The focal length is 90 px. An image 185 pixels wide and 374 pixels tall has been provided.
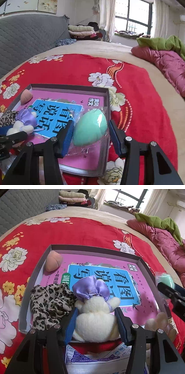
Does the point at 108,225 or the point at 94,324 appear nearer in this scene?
the point at 94,324

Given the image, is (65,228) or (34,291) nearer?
(34,291)

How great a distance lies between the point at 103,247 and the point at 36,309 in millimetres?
283

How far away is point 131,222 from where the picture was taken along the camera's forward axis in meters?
0.757

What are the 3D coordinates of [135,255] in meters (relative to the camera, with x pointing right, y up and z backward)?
(0.147, 0.092, -0.269)

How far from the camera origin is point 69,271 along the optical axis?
200mm

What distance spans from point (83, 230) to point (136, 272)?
0.288 m

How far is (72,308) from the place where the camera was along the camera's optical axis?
110mm

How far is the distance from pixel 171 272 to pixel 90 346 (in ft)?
2.077

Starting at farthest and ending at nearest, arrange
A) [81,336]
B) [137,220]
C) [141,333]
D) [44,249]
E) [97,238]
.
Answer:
[137,220]
[97,238]
[44,249]
[81,336]
[141,333]

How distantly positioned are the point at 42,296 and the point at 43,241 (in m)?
0.236

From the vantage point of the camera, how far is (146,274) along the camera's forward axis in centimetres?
24.1

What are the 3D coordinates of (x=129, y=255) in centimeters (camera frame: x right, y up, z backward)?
(12.1, 9.0, -26.7)

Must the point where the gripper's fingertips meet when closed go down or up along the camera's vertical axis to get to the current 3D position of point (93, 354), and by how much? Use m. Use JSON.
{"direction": "down", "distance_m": 0.059}

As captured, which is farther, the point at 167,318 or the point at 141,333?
the point at 167,318

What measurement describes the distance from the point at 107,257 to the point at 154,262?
0.277 meters

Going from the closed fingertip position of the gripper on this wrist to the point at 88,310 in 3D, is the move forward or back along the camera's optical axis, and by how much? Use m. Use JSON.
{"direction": "back", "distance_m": 0.022}

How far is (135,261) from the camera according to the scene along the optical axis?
283 millimetres

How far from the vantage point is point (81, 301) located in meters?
0.120

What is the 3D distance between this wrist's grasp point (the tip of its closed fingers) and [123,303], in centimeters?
7.4

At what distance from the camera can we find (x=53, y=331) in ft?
0.210

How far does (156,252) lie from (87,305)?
69.9 centimetres

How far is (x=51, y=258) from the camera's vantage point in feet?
0.558

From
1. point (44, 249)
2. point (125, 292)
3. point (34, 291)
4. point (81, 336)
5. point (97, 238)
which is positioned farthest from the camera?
point (97, 238)

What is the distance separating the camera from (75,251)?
0.241 metres

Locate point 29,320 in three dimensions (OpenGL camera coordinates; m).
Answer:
(-0.104, -0.061, -0.106)

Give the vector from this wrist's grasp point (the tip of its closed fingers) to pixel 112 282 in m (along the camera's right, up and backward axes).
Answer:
(0.040, 0.041, -0.076)
